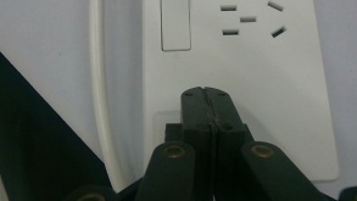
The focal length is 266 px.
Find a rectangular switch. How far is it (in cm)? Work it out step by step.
Location: (176, 23)
Endpoints: (161, 23), (189, 23)
Span in pixels = 189 - 161 = 28 px
Actual span: about 1.4 cm
Depth = focal length * actual span / span in pixels = 266 * 1.4 / 28 = 13.3 cm
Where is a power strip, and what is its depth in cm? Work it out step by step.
Location: (239, 70)
Endpoints: (142, 64), (322, 64)
Span in pixels = 322 - 142 = 180 px
Actual span: about 8.5 cm
Depth = focal length * actual span / span in pixels = 266 * 8.5 / 180 = 12.6 cm
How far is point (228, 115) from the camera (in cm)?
8.3
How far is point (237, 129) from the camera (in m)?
0.076
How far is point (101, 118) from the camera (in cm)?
12.7
